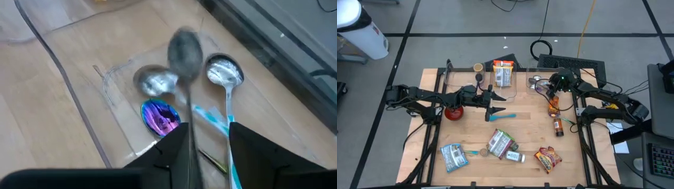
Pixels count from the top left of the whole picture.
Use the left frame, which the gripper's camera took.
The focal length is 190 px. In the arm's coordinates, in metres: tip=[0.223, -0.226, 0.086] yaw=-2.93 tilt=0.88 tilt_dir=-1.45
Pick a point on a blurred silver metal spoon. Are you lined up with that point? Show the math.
Blurred silver metal spoon: pixel (184, 45)
Spot straight below the gripper: (193, 156)
Gap right in the picture: about -0.011 m
Gap up in the picture: about 0.121 m
Picture right, in the arm's axes = (cos(yaw), sin(yaw)) = (cos(-2.93), sin(-2.93)) = (-0.978, -0.210)
Picture up, in the arm's axes = (-sin(yaw), cos(yaw)) = (0.210, -0.978)
Move = gap right * picture right + gap up * picture up = -0.011 * (-0.978, -0.210) + 0.121 * (0.210, -0.978) = (0.036, -0.116) m
New position = tip + move = (0.223, -0.226) + (0.036, -0.116) = (0.259, -0.342) m
Length of the move = sqrt(0.036^2 + (-0.116)^2) = 0.121 m
Lined up (within 0.02 m)? 0.121 >= 0.02, so no
